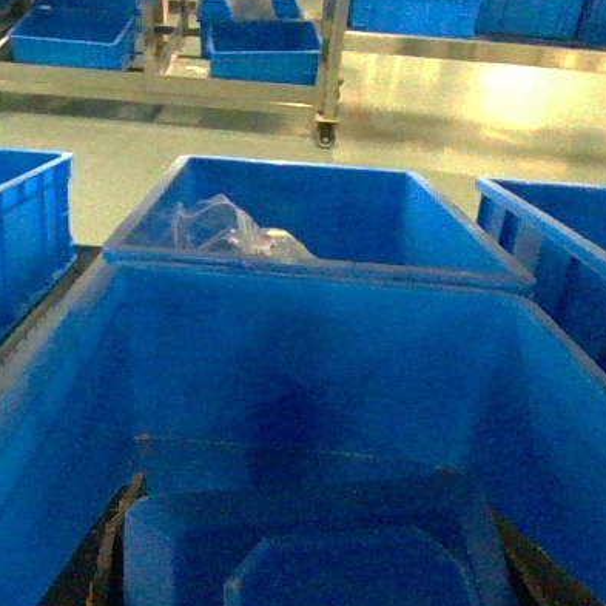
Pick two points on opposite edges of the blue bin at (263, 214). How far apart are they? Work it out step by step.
Actual size: about 34.3 cm
Edge pixels: (141, 203), (485, 234)
Apparent size = sqrt((485 - 141)^2 + (234 - 203)^2) = 345 px
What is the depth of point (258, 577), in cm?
6.5
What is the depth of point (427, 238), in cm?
75.1
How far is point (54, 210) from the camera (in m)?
0.860
